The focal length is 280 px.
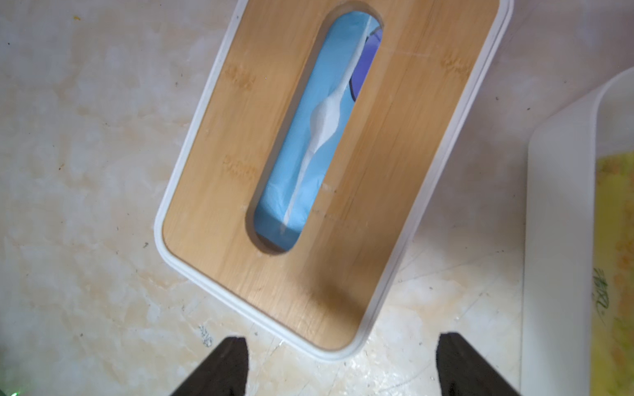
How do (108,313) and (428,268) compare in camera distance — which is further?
(108,313)

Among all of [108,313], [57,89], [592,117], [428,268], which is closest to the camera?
[592,117]

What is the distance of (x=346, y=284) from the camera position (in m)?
0.13

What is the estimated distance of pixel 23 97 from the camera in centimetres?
27.7

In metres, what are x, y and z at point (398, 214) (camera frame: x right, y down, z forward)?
(0.037, 0.007, 0.120)

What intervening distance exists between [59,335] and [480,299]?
1.111 ft

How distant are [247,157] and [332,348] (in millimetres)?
95

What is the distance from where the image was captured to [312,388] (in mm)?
190

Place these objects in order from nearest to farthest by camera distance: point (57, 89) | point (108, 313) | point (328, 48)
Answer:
point (328, 48) < point (108, 313) < point (57, 89)

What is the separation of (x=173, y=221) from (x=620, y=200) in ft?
0.68

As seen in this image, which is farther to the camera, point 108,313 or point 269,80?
point 108,313

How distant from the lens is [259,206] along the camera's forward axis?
14.4 cm

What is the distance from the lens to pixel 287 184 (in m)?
0.14

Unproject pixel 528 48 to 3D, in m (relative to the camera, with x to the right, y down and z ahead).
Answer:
(0.129, -0.085, 0.159)

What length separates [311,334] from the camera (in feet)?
0.43

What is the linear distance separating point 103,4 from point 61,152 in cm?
12.5

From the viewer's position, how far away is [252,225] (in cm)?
14.5

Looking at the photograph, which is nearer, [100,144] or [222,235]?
[222,235]

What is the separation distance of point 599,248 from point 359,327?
0.11m

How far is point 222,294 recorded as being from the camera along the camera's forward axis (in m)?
0.14

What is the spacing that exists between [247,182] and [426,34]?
105mm

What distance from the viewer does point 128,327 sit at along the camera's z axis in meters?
0.24

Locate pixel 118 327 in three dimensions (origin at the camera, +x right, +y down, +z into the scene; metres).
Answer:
(-0.161, 0.099, 0.239)
